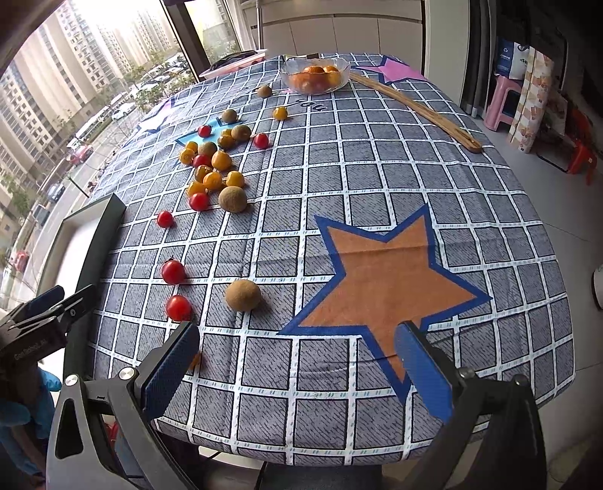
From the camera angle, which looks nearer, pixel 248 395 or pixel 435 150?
pixel 248 395

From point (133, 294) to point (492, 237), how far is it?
36.1 centimetres

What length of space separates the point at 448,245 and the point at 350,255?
0.086 metres

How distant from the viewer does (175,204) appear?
251 mm

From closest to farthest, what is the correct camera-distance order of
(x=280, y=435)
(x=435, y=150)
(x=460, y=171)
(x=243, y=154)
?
(x=280, y=435), (x=460, y=171), (x=435, y=150), (x=243, y=154)

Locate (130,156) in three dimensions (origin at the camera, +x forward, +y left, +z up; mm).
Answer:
(372, 354, 217)

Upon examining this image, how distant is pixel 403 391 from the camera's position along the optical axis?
0.122 meters

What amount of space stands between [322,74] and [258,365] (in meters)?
0.392

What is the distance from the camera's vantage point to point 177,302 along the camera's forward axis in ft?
0.554

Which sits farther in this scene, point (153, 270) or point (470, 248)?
point (153, 270)

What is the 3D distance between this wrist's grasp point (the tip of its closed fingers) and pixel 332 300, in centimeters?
4.3

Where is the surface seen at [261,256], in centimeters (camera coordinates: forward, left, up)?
(19.1, 2.8, 0.1)

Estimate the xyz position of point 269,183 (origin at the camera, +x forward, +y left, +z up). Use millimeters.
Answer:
(231, 27, 77)

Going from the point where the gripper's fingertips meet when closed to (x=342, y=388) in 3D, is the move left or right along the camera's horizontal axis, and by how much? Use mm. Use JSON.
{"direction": "right", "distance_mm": 29}

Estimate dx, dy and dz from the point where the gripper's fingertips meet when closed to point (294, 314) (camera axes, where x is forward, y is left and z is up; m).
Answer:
(0.035, 0.002, -0.005)

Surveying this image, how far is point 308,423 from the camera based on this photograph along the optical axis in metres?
0.122

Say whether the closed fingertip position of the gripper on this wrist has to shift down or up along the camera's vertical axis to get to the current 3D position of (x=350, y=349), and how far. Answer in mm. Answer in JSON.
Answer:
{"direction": "down", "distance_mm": 25}

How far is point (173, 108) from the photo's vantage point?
46.9 centimetres

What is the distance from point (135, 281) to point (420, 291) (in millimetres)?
273

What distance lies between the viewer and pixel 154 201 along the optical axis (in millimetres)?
267

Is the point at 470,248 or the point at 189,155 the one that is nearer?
the point at 470,248

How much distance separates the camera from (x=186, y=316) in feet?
0.559

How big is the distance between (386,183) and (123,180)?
430 millimetres

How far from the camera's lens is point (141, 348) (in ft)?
0.565

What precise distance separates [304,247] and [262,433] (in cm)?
14.6

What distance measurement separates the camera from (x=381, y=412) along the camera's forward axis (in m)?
0.118

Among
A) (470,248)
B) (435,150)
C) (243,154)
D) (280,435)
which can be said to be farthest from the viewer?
(243,154)
